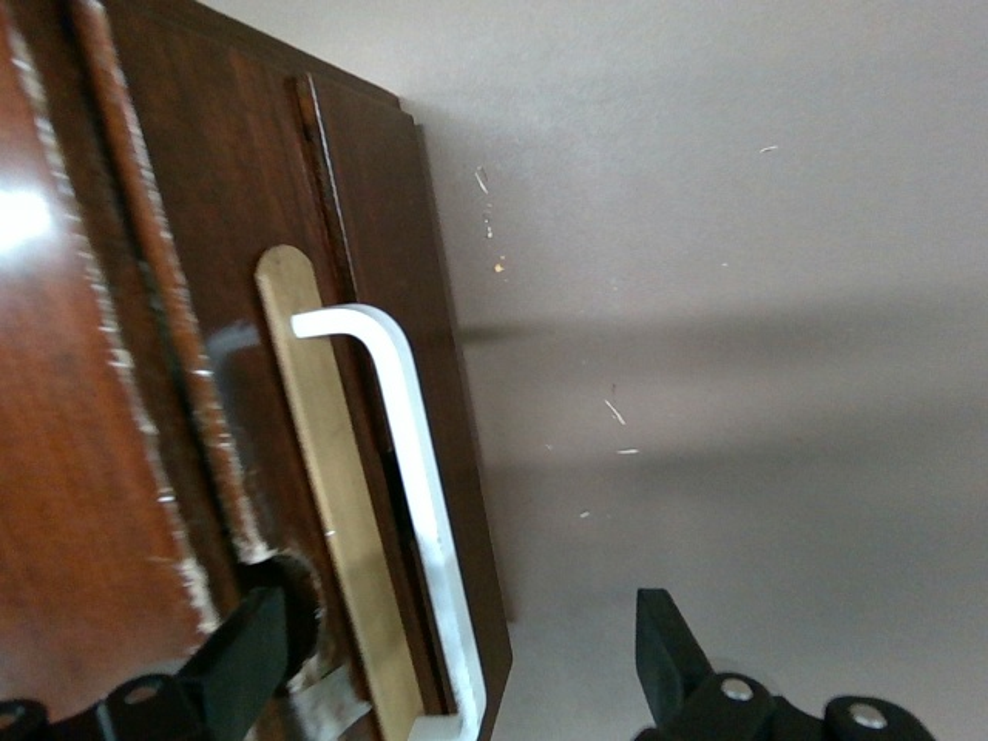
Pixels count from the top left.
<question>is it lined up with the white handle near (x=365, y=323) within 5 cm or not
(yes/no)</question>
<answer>no</answer>
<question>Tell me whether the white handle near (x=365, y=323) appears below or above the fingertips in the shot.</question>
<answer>In the shot, the white handle near (x=365, y=323) is above the fingertips.</answer>
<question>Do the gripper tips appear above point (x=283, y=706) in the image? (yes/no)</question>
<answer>Yes.</answer>
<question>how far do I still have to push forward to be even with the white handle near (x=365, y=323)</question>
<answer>The white handle near (x=365, y=323) lies ahead of the gripper tips, along the gripper axis, by 0.8 in.</answer>
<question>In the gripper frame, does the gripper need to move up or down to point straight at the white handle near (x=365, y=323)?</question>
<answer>To aim directly at the white handle near (x=365, y=323), the end effector must shift, in its own frame, up.</answer>
